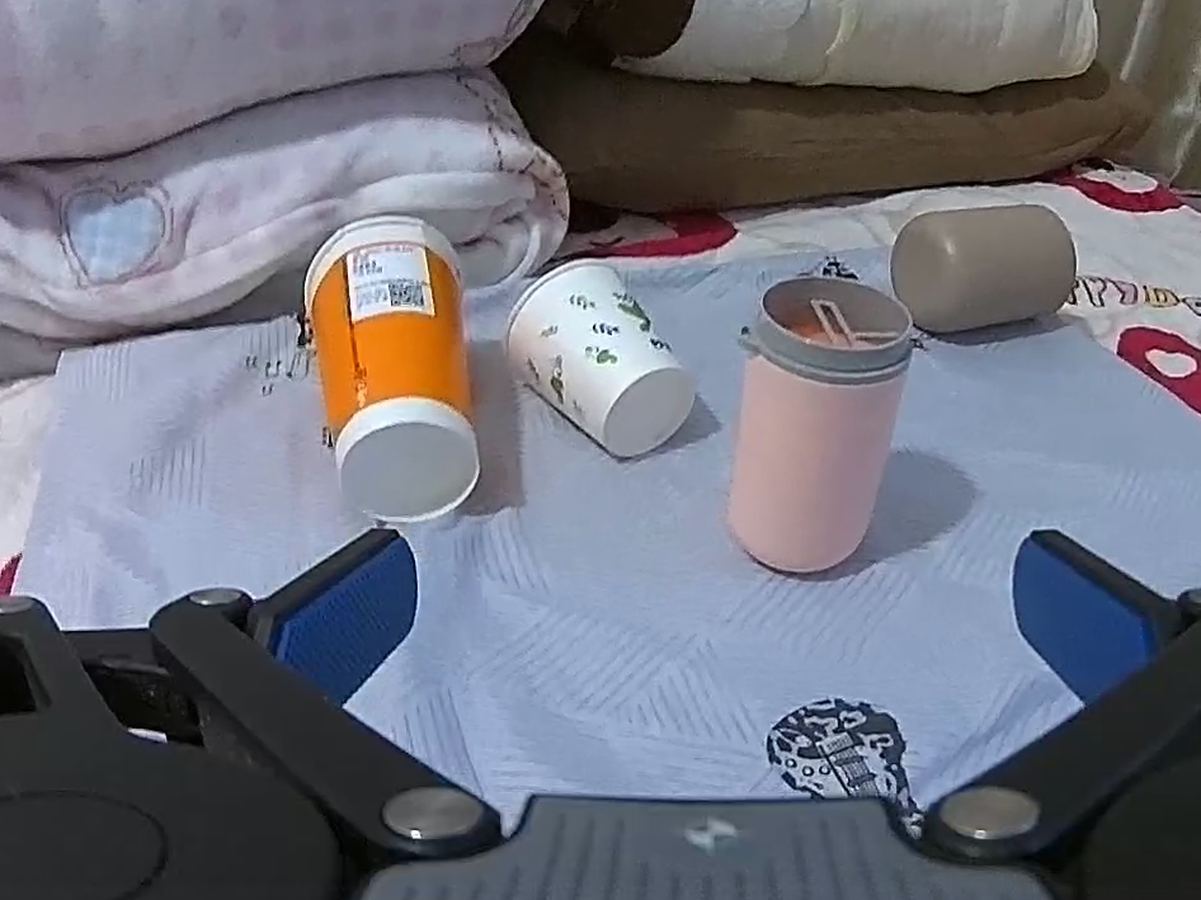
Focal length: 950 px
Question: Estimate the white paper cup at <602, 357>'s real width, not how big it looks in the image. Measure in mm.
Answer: 63 millimeters

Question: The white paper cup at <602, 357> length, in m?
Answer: 0.101 meters

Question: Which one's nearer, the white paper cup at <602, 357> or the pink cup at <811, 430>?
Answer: the pink cup

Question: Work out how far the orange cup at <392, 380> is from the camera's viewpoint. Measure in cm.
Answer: 37.5 centimeters

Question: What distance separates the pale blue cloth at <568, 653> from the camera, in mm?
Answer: 340 millimeters

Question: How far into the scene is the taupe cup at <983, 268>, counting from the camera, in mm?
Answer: 560 millimeters

